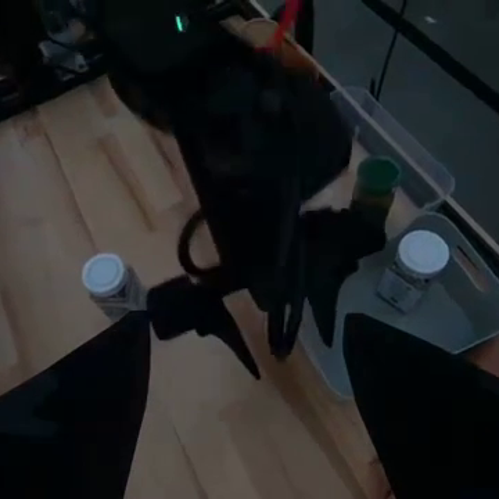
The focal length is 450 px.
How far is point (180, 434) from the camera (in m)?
0.48
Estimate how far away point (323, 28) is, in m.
1.95
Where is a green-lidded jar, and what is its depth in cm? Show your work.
Pixel: (379, 175)
Opposite edges: (357, 183), (393, 196)
Span in the image = √((393 - 357)² + (196 - 183)²) = 38 px
True span ≈ 4.0 cm
Depth = focal length × true span / span in the image = 450 × 4.0 / 38 = 47.4 cm
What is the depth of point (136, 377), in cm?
9.1
